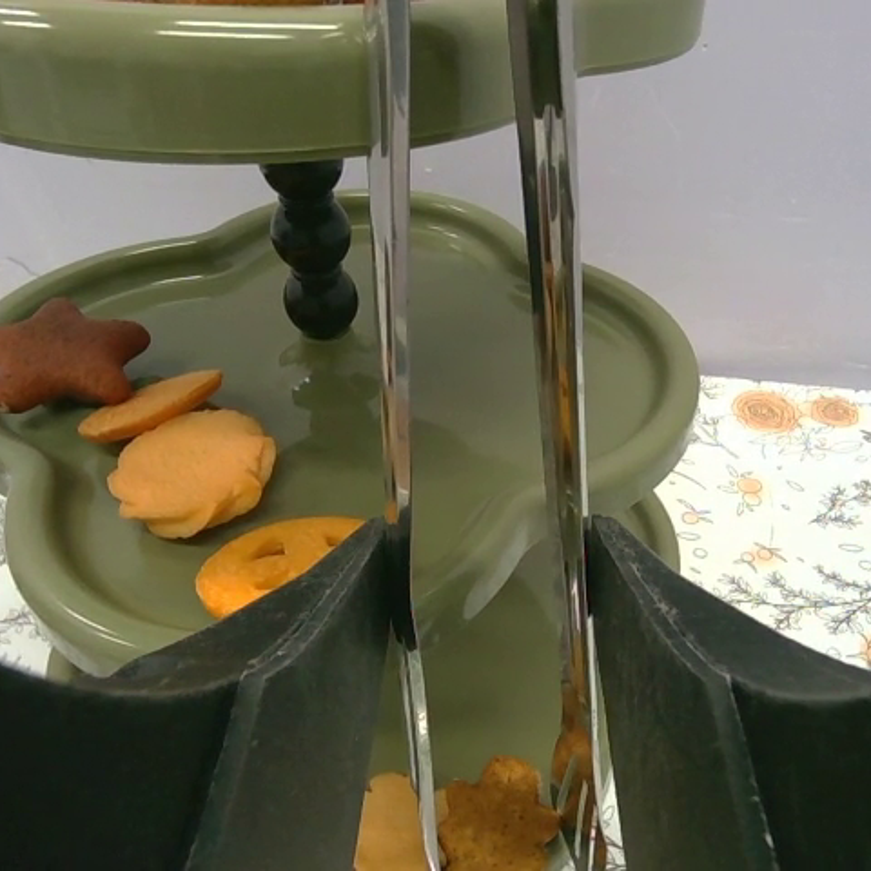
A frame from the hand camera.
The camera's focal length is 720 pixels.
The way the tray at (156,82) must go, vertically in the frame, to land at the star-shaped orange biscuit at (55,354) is down.
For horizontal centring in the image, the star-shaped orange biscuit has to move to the right.
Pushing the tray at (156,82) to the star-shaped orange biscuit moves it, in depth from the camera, farther
